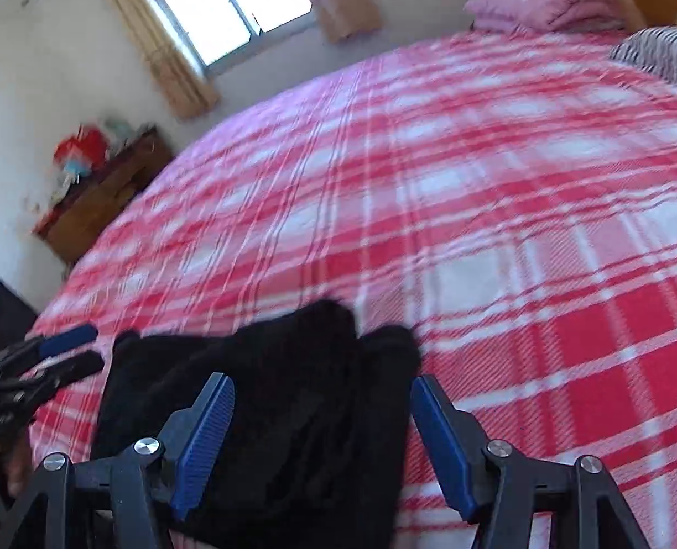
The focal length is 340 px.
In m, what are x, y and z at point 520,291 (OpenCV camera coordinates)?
(0.107, 0.009, 0.178)

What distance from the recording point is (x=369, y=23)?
1.685 meters

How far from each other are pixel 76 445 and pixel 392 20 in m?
2.429

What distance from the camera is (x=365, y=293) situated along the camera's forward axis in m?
0.251

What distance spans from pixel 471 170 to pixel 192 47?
261.5cm

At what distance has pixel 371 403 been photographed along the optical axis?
16.6 cm

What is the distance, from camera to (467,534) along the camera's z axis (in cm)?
10.0

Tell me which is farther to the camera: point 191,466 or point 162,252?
point 162,252

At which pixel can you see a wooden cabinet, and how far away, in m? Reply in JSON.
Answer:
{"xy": [107, 196], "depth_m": 1.828}

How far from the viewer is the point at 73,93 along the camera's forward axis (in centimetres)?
201.1

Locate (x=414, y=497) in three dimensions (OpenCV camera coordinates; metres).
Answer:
(0.035, 0.099, 0.124)

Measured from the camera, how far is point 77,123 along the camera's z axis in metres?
2.071

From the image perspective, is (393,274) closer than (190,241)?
Yes

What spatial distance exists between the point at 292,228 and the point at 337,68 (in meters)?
2.095

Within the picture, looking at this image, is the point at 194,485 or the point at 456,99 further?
the point at 456,99

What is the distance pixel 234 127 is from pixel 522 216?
1.218 meters

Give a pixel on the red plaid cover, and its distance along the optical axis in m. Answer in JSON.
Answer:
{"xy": [511, 218], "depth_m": 0.229}

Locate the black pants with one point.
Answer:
[273,406]

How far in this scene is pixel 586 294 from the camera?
151mm

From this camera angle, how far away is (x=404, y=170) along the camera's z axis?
0.382 meters
